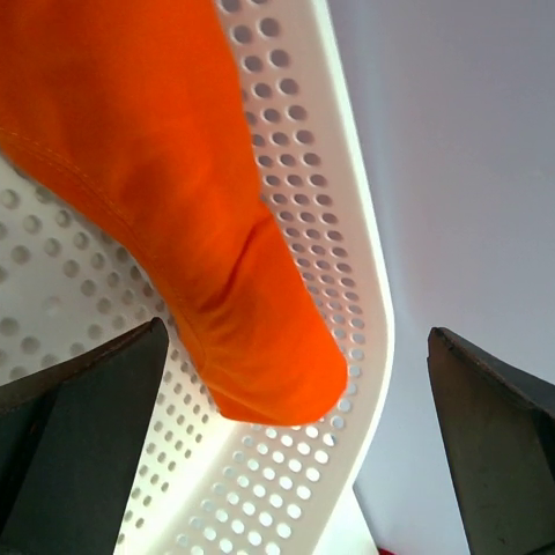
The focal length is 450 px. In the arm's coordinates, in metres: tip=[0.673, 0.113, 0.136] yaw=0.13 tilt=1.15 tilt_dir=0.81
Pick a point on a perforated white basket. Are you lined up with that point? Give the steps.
Perforated white basket: at (42, 288)
Spot straight below the gripper: (105, 288)
Error right in the picture ≈ -0.027 m
Error up in the picture ≈ 0.005 m
Picture right, in the arm's axes = (cos(yaw), sin(yaw)) = (cos(0.13), sin(0.13)) = (0.992, 0.130)
Picture up, in the arm's axes = (-sin(yaw), cos(yaw)) = (-0.130, 0.992)
Move = error right * picture right + error up * picture up = -0.027 * (0.992, 0.130) + 0.005 * (-0.130, 0.992) = (-0.027, 0.001) m
New position = tip + move = (0.673, 0.113) + (-0.027, 0.001) = (0.646, 0.114) m
Distance to move = sqrt((-0.027)^2 + 0.001^2) = 0.027 m
Lined up (within 0.02 m)? 0.027 >= 0.02, so no
